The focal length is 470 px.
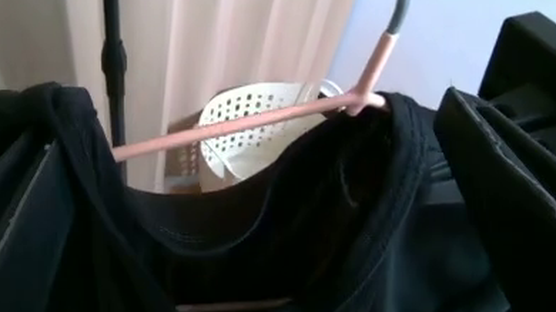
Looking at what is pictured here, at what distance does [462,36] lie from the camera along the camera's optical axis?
139.1 cm

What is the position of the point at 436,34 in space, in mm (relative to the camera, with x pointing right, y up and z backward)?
(480, 371, -1438)

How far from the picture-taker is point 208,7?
104.4 centimetres

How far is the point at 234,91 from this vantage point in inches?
54.75

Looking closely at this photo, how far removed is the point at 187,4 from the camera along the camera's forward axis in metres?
0.99

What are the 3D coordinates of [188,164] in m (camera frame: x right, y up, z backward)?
(-0.286, -0.026, -1.458)

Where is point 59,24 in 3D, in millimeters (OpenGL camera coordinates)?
(-372, 222, -740)

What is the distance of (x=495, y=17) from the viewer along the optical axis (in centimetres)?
130.9

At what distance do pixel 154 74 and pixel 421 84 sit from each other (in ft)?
3.00

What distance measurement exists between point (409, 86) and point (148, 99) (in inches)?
35.72

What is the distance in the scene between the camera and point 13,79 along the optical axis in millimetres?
793

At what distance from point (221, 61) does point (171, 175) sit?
0.42m

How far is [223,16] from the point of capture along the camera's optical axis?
1.10m

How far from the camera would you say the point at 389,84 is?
1.64 meters

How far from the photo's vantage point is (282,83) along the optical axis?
4.826 ft
